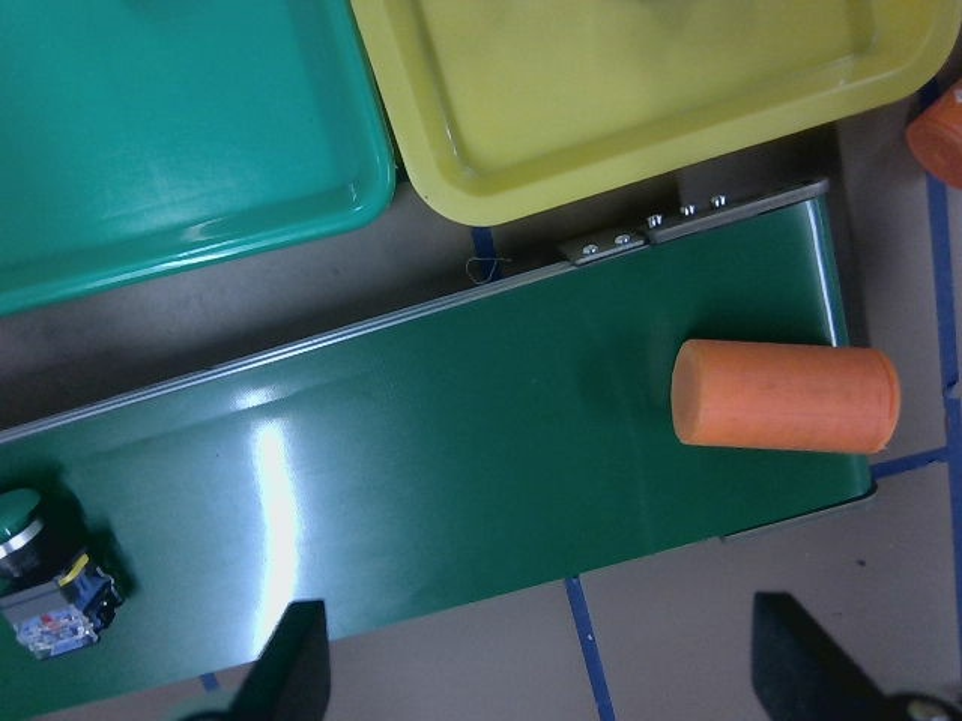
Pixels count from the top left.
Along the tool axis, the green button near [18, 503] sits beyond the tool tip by 16.2 cm.
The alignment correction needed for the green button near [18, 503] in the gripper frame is 23.0 cm to the left and 2.7 cm down.
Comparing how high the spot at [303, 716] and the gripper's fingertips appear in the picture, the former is lower.
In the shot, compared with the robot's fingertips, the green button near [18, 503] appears higher.
